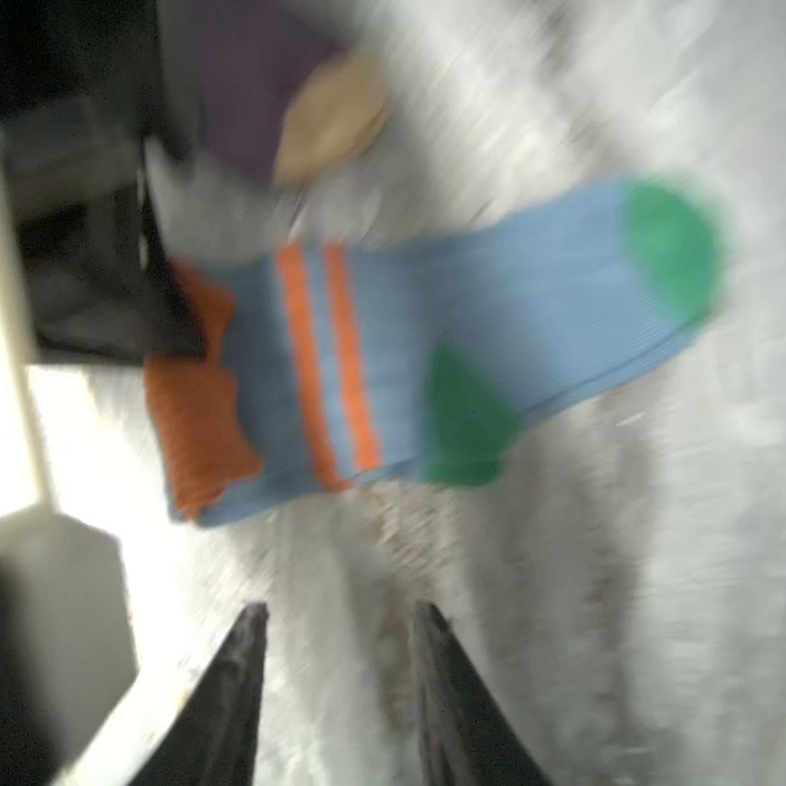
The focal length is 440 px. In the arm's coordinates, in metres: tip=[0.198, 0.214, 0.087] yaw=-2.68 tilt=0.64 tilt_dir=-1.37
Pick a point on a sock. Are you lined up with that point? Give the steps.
Sock: pixel (398, 355)
Where the gripper would land if lowered vertically: (295, 548)
Error right in the picture ≈ 0.045 m
Error up in the picture ≈ 0.076 m
Picture right, in the arm's axes = (cos(yaw), sin(yaw)) = (cos(-2.68), sin(-2.68)) = (-0.895, -0.445)
Picture up, in the arm's axes = (-sin(yaw), cos(yaw)) = (0.445, -0.895)
Move = error right × picture right + error up × picture up = 0.045 × (-0.895, -0.445) + 0.076 × (0.445, -0.895) = (-0.006, -0.088) m
Goal = tip + move = (0.198, 0.214) + (-0.006, -0.088) = (0.192, 0.126) m
Length of the move = √((-0.006)² + (-0.088)²) = 0.088 m
Lined up (within 0.02 m)? 0.088 ≥ 0.02, so no
